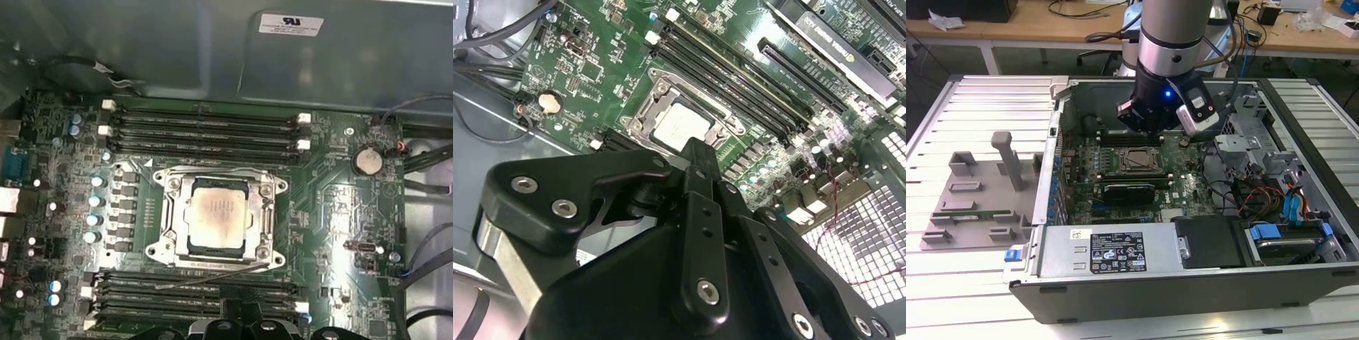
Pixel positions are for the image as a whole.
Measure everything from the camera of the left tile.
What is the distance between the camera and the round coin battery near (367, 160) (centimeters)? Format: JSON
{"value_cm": 28.0}

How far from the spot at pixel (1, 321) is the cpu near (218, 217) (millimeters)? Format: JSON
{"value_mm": 174}

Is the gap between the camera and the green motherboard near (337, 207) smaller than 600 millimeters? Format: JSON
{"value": true}

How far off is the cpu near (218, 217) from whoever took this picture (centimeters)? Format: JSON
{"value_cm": 26.6}

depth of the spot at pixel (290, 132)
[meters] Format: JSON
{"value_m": 0.281}

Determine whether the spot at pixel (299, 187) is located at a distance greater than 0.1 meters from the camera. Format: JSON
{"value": true}

